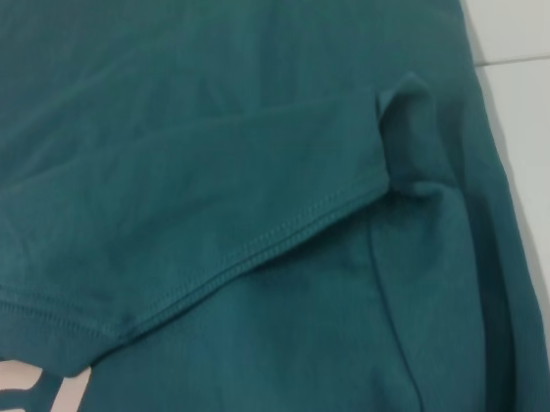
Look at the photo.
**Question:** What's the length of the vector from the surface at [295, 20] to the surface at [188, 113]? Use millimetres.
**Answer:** 85mm.

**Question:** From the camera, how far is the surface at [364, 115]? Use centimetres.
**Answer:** 24.6cm.

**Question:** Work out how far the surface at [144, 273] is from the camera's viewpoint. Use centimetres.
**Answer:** 26.0cm.

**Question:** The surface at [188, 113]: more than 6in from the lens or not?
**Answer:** Yep.

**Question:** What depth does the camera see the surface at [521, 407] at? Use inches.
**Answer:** 8.1in.

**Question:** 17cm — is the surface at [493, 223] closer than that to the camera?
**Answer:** Nope.

